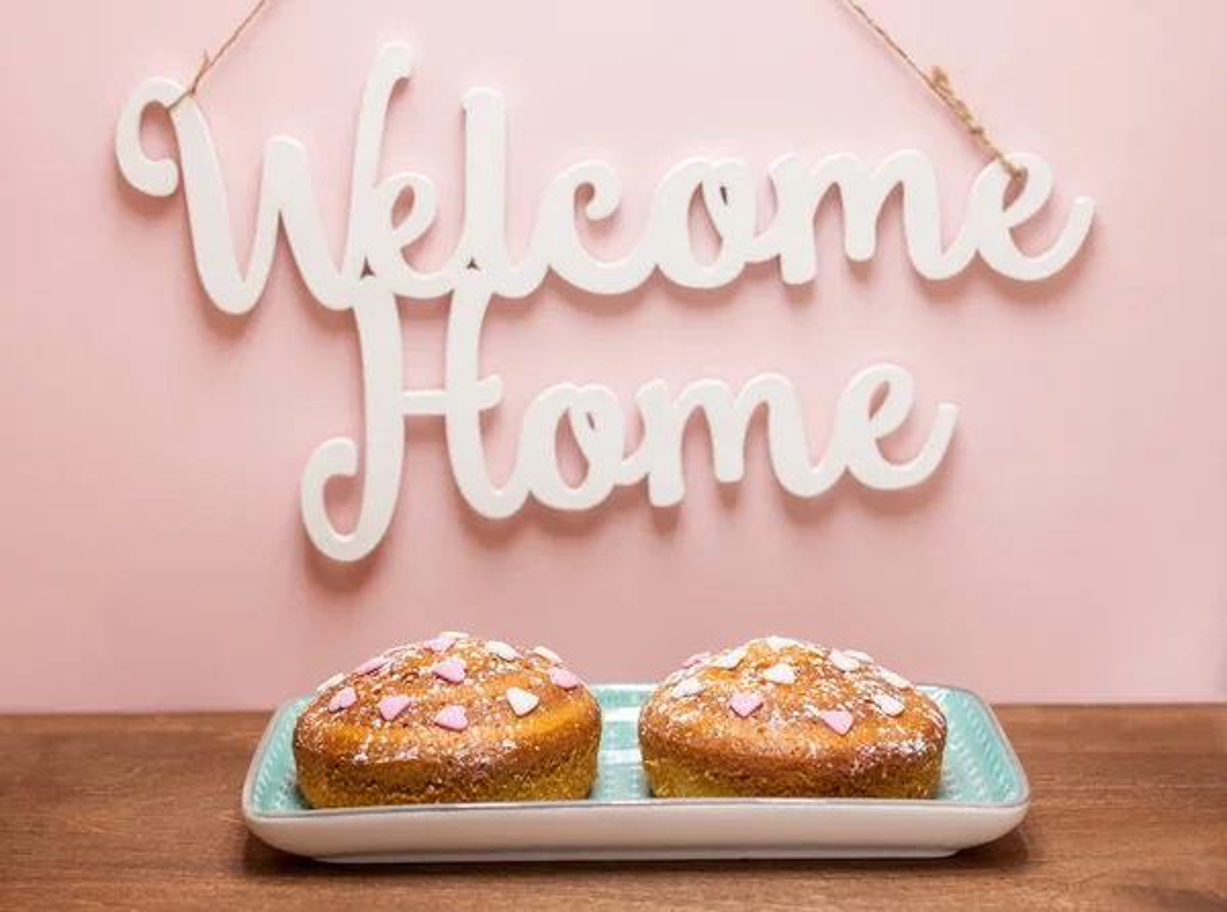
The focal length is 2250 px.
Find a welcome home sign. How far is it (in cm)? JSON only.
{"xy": [589, 272], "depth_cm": 85.5}
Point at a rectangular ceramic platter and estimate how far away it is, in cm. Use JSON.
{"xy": [643, 814], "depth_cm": 71.4}
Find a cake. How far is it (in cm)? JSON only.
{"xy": [448, 726], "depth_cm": 73.4}
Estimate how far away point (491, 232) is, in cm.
85.4
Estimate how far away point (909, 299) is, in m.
0.867
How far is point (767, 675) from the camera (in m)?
0.762
